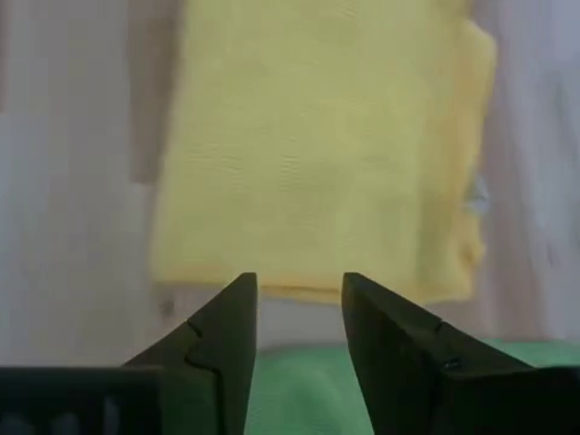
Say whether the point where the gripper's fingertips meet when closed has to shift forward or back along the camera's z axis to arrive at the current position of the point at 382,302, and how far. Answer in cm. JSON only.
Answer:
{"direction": "back", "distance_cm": 2.3}

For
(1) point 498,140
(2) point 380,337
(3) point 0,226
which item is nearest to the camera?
(2) point 380,337

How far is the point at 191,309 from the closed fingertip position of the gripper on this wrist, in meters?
0.066

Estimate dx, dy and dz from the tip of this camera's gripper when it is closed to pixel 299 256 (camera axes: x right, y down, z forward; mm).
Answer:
(1, -2, 61)

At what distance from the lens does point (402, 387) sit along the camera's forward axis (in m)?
0.072

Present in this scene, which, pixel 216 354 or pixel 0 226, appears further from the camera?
pixel 0 226

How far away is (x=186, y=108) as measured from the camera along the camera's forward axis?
0.163 m

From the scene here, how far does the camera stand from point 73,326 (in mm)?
139

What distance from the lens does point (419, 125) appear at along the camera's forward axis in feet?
0.688

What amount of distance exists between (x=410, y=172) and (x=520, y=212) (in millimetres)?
83

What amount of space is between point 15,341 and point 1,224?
42 millimetres

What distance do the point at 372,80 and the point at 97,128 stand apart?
0.433 ft

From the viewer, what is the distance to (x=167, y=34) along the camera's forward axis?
16.8 centimetres

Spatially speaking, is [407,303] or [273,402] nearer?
[407,303]

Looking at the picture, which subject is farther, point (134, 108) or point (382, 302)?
point (134, 108)

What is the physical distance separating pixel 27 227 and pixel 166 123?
67 millimetres

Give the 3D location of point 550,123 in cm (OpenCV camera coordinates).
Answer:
(16.4, -5.9, 25.8)

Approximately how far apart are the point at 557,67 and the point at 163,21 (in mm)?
252

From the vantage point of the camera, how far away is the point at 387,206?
0.193 meters

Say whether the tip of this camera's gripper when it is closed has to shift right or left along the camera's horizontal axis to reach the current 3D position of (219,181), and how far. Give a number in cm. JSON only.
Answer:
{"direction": "left", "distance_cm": 3.2}

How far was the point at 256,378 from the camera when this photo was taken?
6.20 inches

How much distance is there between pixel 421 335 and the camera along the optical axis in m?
0.071

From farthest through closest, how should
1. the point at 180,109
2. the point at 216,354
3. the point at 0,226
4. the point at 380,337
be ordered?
1. the point at 180,109
2. the point at 0,226
3. the point at 380,337
4. the point at 216,354

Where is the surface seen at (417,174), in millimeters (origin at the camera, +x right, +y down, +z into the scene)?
(64, -22, 204)

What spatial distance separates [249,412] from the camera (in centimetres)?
15.3

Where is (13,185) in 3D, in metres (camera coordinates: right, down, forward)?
(-0.102, -0.012, 0.137)

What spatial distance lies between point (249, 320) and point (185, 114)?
109mm
